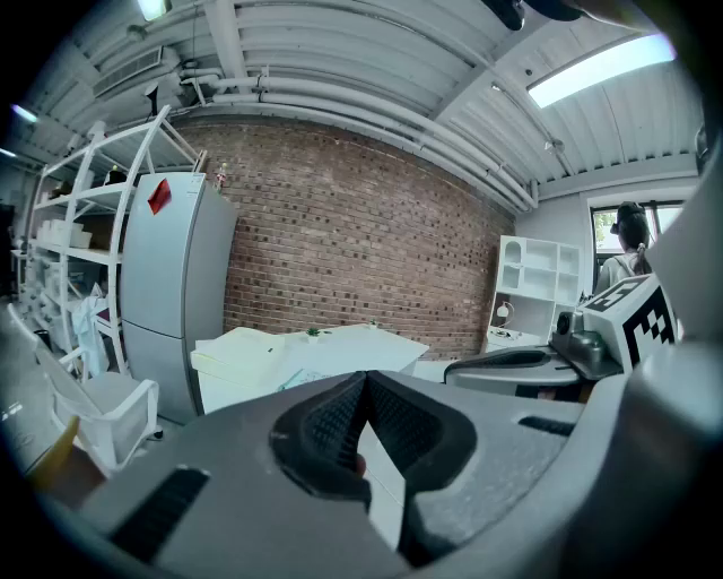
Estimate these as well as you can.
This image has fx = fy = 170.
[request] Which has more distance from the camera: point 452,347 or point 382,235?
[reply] That would be point 452,347.
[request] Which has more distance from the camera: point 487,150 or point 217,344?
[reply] That would be point 487,150.
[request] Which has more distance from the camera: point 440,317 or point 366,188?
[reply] That would be point 440,317.
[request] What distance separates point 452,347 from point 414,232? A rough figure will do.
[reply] That's roughly 1.5 m.
